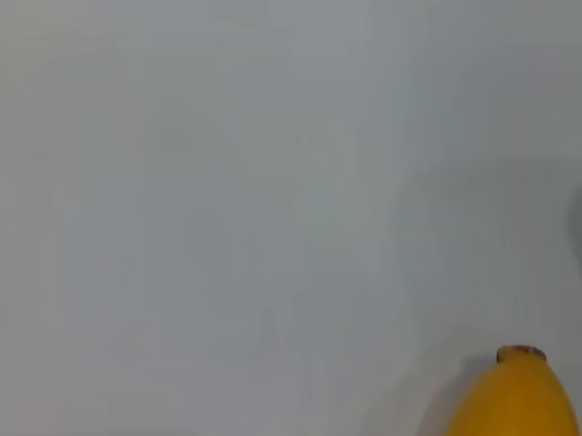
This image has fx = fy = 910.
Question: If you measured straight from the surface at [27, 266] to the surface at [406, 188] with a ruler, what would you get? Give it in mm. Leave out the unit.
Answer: 137

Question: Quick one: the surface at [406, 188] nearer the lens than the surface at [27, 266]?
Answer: no

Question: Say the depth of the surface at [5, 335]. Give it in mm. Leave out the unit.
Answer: 262

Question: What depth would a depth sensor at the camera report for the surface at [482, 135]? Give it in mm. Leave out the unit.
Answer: 362

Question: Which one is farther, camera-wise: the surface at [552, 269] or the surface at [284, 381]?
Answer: surface at [552, 269]

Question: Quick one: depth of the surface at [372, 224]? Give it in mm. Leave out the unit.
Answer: 320

